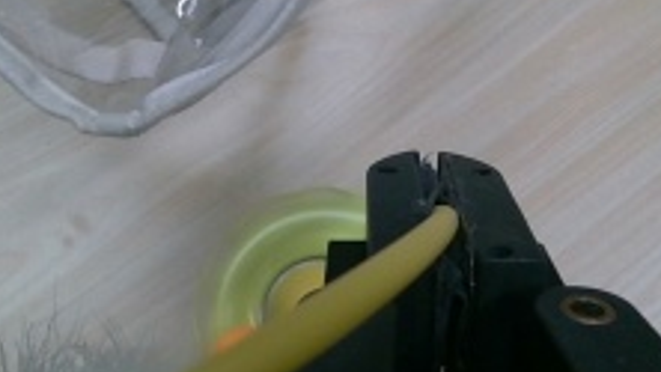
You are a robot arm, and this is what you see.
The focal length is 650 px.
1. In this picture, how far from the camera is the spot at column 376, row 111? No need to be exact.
About 295mm from the camera.
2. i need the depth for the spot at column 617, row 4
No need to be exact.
That's 314mm.
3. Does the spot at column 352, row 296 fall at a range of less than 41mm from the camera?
no
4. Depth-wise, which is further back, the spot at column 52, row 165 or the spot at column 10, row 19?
The spot at column 52, row 165.
